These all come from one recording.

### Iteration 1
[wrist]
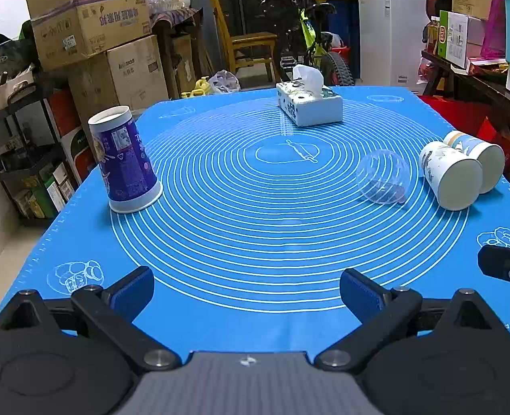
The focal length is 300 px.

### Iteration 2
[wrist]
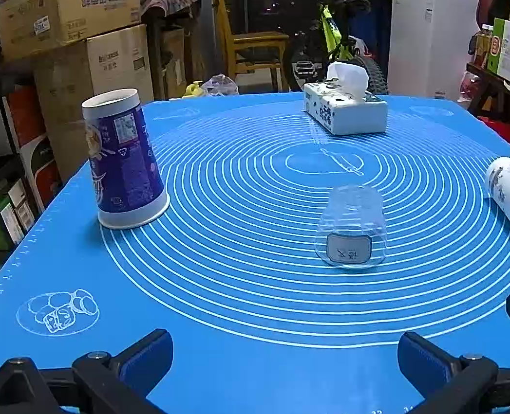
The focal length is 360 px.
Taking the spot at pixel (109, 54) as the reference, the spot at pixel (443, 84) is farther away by 16 inches.
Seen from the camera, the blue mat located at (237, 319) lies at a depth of 9 inches.
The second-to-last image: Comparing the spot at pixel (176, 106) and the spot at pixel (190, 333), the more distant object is the spot at pixel (176, 106).
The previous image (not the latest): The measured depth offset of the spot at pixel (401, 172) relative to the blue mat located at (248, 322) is 6 inches.
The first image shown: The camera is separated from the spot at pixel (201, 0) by 70 inches.
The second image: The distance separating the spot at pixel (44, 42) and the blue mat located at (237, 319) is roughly 39 inches.
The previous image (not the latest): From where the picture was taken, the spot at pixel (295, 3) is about 51 inches away.
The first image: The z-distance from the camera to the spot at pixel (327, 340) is 8 inches.
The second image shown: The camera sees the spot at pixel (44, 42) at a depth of 32 inches.
